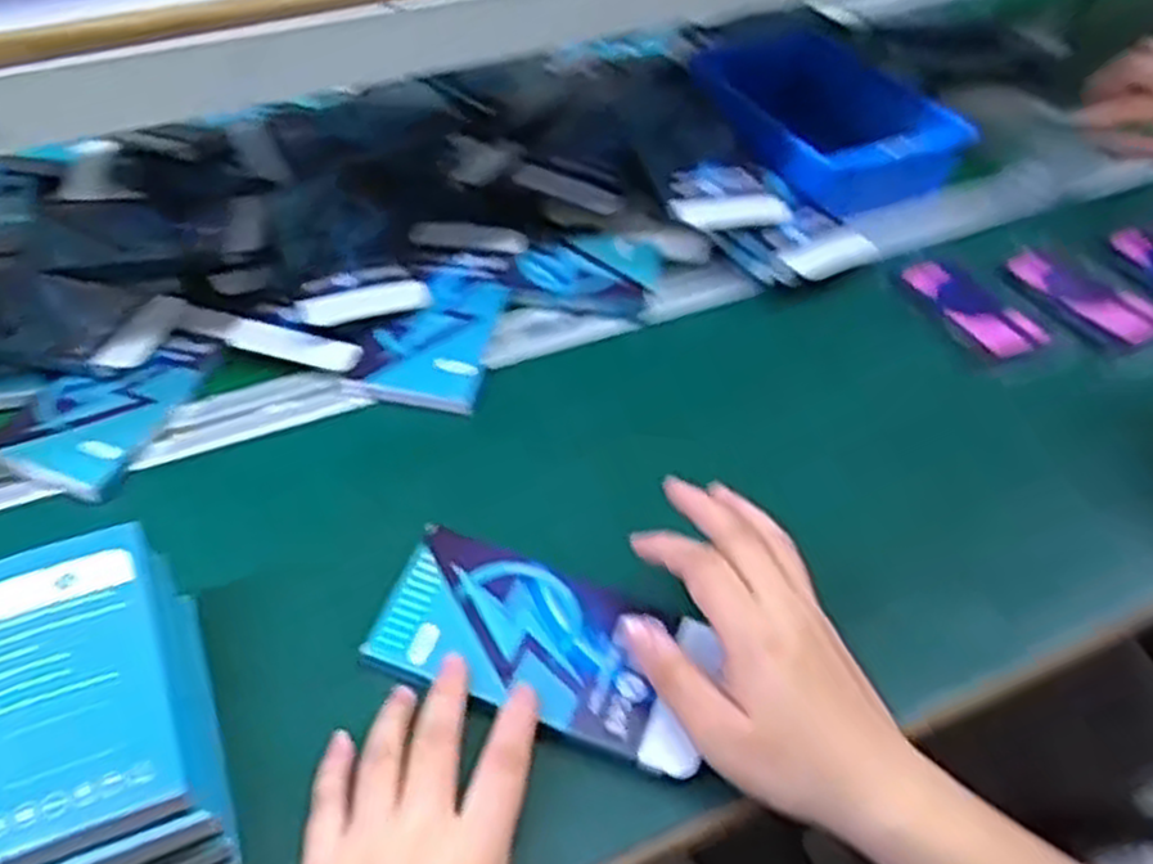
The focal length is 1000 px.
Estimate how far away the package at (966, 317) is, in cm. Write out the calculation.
Edge pixels: (906, 266), (1031, 352)
True span ≈ 9.8 cm
Apparent span = √((1031 − 906)² + (352 − 266)²) = 152 px
Distance from the camera = focal length × true span ÷ apparent span = 1000 × 9.8 ÷ 152 = 64.5 cm
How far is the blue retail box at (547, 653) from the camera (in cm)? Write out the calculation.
Edge pixels: (368, 632), (702, 760)
True span ≈ 16.4 cm
Apparent span = √((702 − 368)² + (760 − 632)²) = 358 px
Distance from the camera = focal length × true span ÷ apparent span = 1000 × 16.4 ÷ 358 = 45.8 cm
